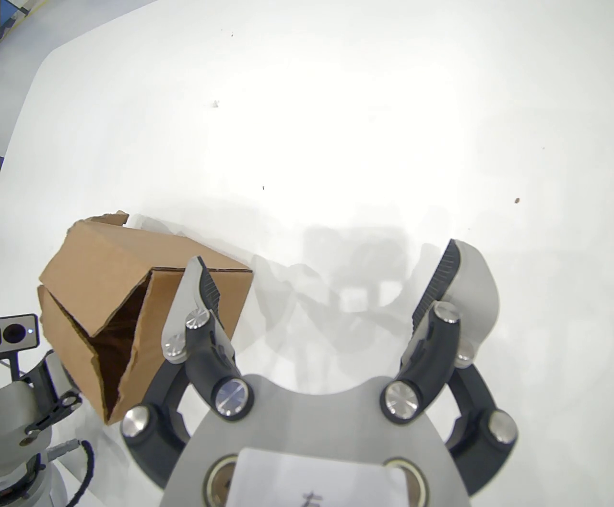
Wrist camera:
Find the depth of the spot at pixel (x=422, y=286). Give it in inches. Format: JSON
=> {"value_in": 5.6}
How far back from the lens is the spot at pixel (x=489, y=19) (inches)? Format: JSON
=> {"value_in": 5.9}
Of the two, the spot at pixel (x=65, y=176) and the spot at pixel (x=546, y=476), which is closest to the camera? Format: JSON
=> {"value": "spot at pixel (x=546, y=476)"}
I want to know how far the spot at pixel (x=326, y=18) is from the camera. Give it in inches. Format: JSON
=> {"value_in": 7.8}
what is distance of the spot at pixel (x=230, y=133) to the camera
Give it in inches. Format: JSON
=> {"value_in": 8.1}
From where this photo was taken, how far away is the spot at pixel (x=224, y=81) (inches)? Format: JSON
=> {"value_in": 8.6}
